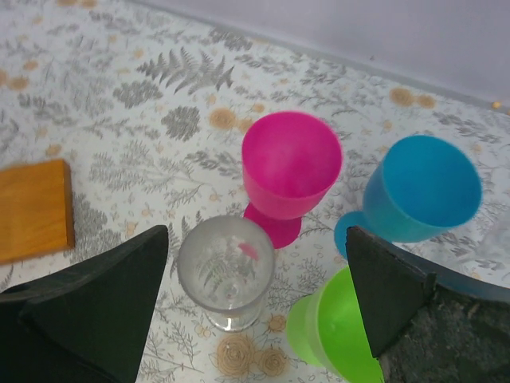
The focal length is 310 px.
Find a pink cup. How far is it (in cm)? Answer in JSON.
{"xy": [292, 157], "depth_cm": 31.5}
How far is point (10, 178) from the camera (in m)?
0.384
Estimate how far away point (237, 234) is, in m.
0.170
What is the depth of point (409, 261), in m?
0.099
